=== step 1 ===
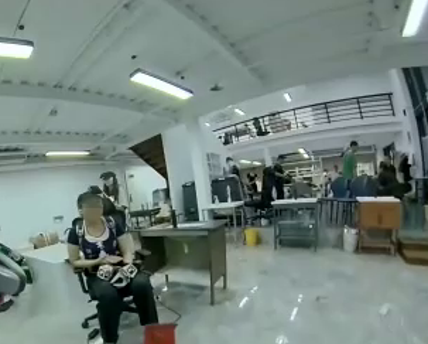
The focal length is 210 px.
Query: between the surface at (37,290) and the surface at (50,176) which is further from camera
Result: surface at (50,176)
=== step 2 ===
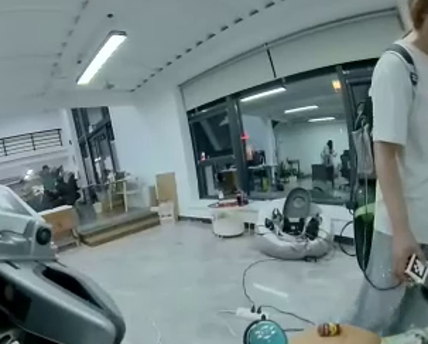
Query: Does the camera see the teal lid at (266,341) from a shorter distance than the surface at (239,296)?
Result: yes
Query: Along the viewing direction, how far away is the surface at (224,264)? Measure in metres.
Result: 2.20
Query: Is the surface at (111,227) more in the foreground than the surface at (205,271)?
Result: no
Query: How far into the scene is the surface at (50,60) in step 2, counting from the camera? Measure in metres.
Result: 2.35
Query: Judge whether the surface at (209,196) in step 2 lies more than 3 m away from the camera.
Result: yes
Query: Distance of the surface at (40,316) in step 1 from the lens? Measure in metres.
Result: 1.34
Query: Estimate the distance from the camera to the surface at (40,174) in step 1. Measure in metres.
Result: 3.80
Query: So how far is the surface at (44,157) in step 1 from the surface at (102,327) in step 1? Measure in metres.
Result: 4.51
